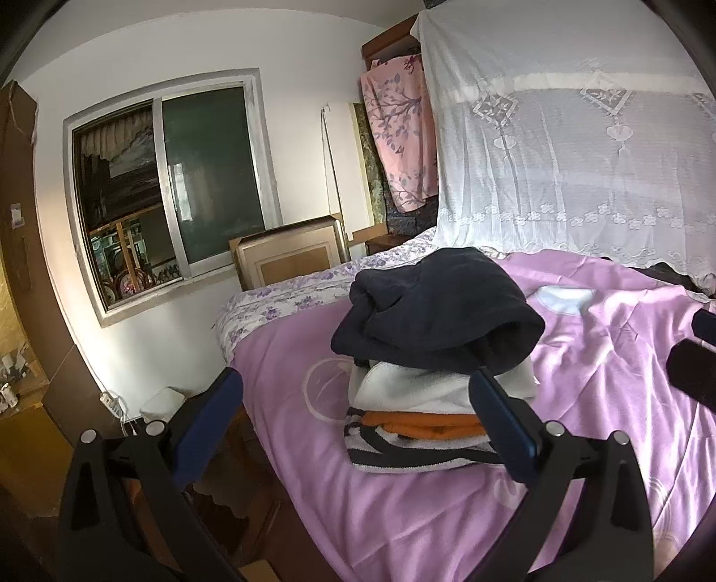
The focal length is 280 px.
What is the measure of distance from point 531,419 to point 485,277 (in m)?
0.19

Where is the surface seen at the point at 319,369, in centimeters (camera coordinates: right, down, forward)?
(-5.8, 12.3, 43.7)

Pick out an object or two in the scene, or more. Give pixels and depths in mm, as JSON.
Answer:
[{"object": "navy knit", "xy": [439, 309], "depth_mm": 217}]

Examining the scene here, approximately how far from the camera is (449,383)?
198 millimetres

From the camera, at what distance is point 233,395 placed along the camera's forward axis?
3.86 inches

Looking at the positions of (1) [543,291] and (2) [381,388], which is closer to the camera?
(2) [381,388]

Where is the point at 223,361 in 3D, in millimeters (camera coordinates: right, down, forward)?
(-776, 395, 1460)

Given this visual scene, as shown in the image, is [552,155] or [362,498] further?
[552,155]

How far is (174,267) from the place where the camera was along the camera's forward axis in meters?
1.39

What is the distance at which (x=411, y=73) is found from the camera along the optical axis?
42.84 inches

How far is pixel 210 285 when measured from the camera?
51.96 inches

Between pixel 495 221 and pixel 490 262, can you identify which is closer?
pixel 490 262

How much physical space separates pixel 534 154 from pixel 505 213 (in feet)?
0.82

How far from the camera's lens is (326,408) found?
1.164 ft

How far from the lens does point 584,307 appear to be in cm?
44.1

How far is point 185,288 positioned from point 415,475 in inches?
55.52

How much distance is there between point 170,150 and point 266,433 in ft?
4.82

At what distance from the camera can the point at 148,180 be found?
118.1 cm
